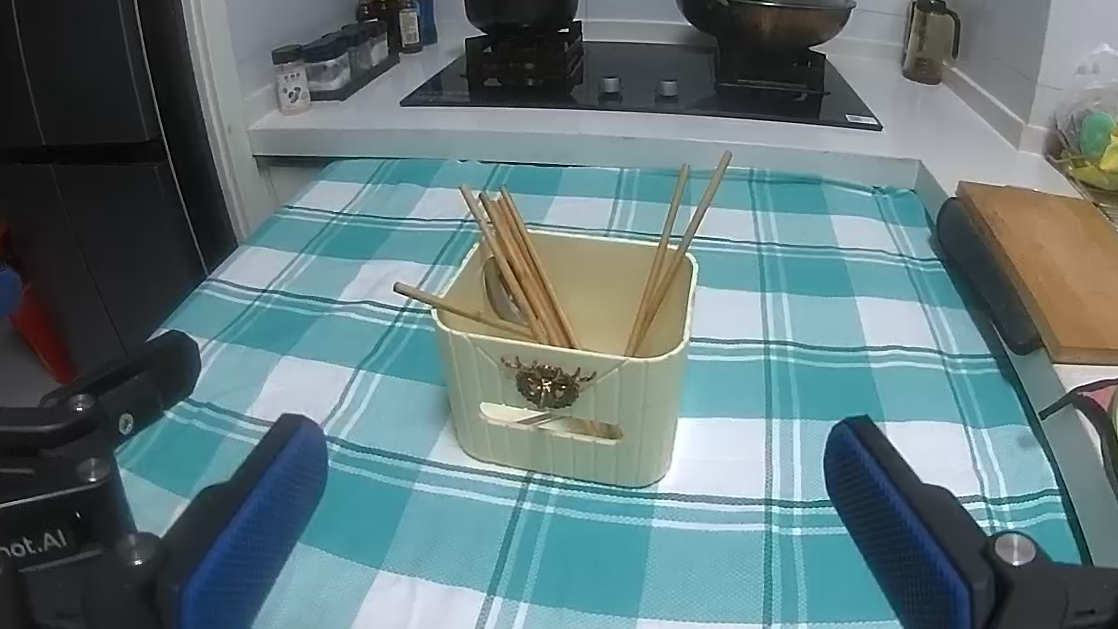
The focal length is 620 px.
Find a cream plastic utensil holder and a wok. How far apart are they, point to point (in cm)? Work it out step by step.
Cream plastic utensil holder: at (613, 404), depth ≈ 35.8 cm
Wok: at (752, 12), depth ≈ 85.2 cm
Gap across the image ≈ 50.0 cm
Depth gap = 85.2 - 35.8 = 49.4 cm
Total distance = sqrt(gap across the image^2 + depth gap^2) = sqrt(50.0^2 + 49.4^2) = 70.3 cm
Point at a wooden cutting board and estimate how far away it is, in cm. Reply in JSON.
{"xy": [1096, 305], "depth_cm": 40.5}
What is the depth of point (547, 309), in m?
0.439
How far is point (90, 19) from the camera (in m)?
0.773
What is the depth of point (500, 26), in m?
1.007
